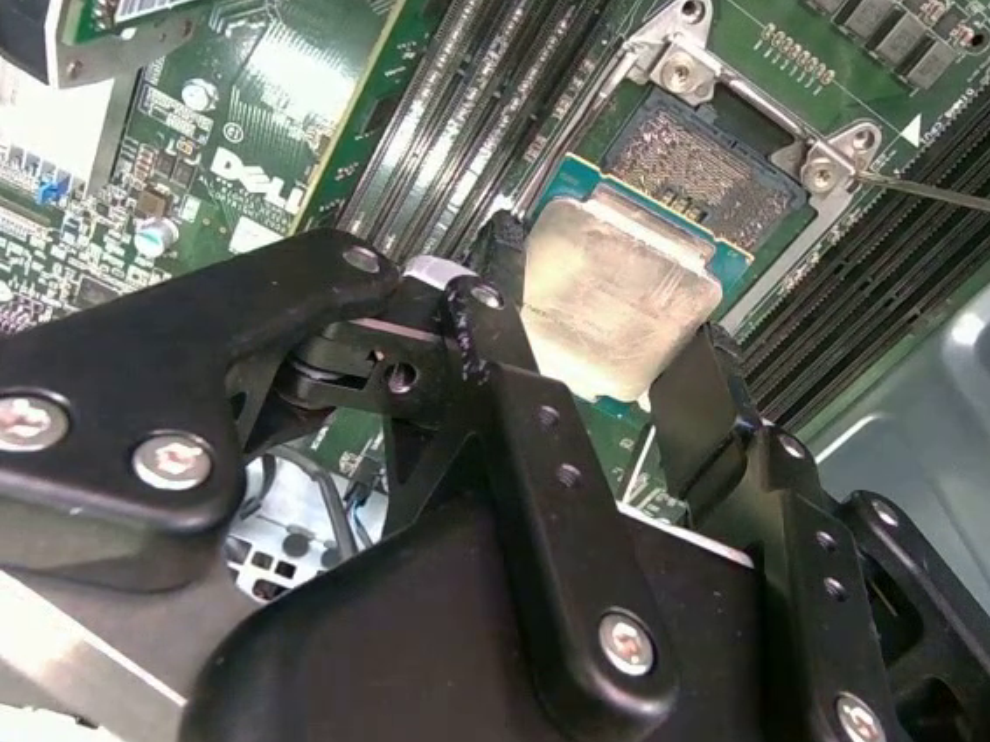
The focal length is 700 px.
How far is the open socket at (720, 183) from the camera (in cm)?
19.2
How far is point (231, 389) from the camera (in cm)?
7.8
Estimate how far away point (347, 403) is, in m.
0.102
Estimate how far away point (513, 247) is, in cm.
13.8
